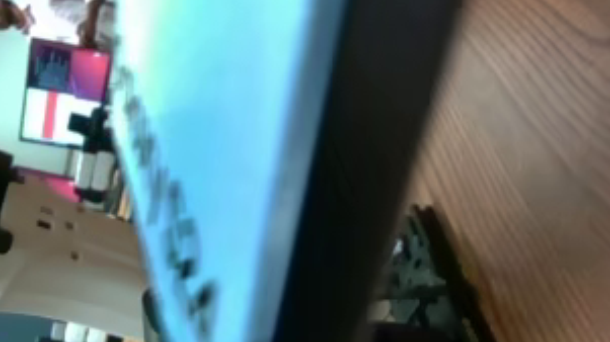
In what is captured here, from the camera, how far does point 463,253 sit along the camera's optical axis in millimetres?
546

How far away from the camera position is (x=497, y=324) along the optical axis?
0.49 meters

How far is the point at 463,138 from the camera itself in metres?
0.57

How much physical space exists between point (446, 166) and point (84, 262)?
0.35 meters

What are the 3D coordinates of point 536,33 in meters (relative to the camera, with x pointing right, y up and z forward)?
(0.166, 0.101, 0.515)

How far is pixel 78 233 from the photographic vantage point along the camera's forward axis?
0.34m

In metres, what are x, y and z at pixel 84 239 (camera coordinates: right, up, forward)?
(-0.119, -0.037, 0.340)

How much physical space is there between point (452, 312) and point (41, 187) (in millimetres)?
315

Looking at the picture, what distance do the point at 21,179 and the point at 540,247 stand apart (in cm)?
33.9

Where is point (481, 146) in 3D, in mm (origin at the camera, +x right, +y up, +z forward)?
(136, 19, 550)

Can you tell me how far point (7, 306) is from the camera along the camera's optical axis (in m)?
0.33

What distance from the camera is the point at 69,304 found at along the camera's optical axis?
0.35 m

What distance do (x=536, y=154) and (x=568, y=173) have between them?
3.6 centimetres

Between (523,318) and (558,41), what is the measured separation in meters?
0.19

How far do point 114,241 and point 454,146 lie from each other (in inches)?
12.95

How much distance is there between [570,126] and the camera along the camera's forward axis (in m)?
0.47

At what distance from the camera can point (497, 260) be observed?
1.662 ft

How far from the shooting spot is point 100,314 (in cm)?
36.0
